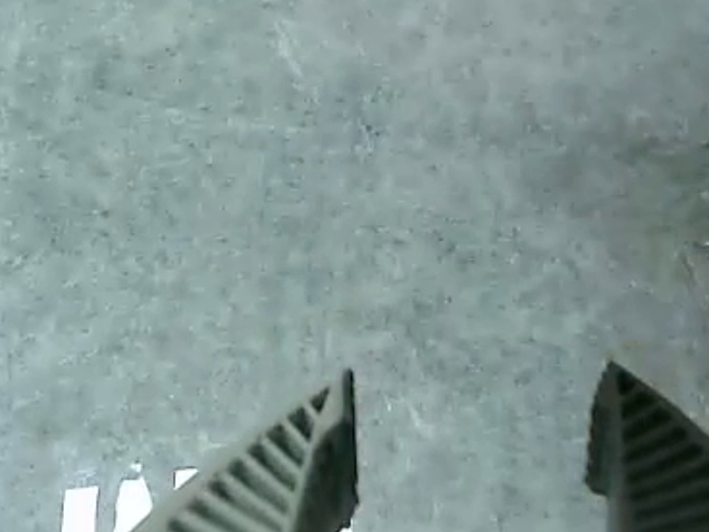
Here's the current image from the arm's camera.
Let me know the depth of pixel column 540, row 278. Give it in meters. Pixel column 540, row 278 lies at roughly 0.237 m from the camera.
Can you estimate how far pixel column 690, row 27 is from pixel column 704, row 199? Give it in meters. The Euclidean distance from pixel column 704, row 199 to pixel column 690, row 27 measures 0.047 m.
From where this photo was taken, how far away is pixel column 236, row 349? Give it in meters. Relative to the camera, pixel column 236, row 349 sits at a depth of 0.248 m.
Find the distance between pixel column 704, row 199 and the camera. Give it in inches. From the lens, pixel column 704, row 199 is about 9.1 in away.
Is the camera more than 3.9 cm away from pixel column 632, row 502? Yes.
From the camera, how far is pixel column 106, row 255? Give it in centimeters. From the lens, pixel column 106, row 255 is about 25.3 cm away.
